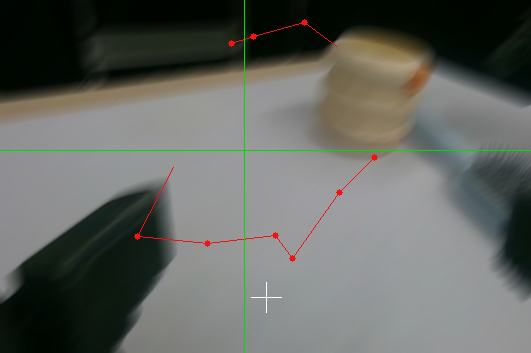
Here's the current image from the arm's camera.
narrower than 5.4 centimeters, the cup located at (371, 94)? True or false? false
